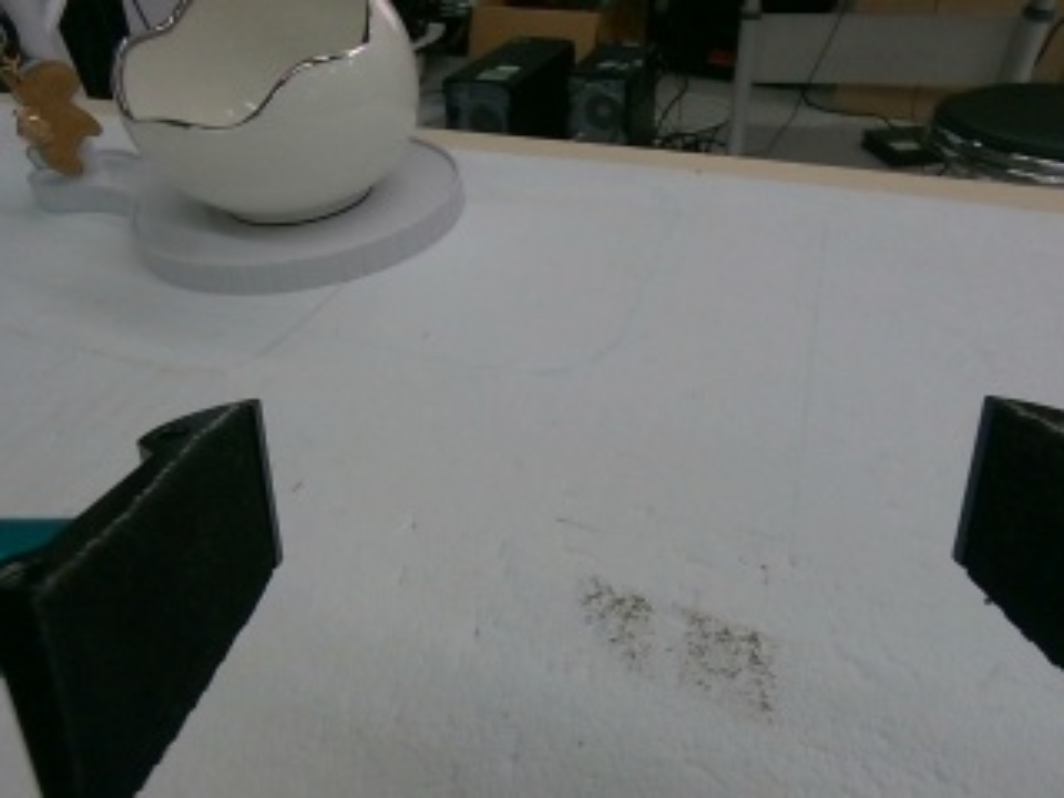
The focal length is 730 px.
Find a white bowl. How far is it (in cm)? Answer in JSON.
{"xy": [287, 108], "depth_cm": 28.8}
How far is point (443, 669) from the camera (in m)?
0.18
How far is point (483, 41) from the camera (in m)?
2.61
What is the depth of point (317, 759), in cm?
16.2
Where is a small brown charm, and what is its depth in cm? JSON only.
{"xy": [54, 124], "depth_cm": 37.9}
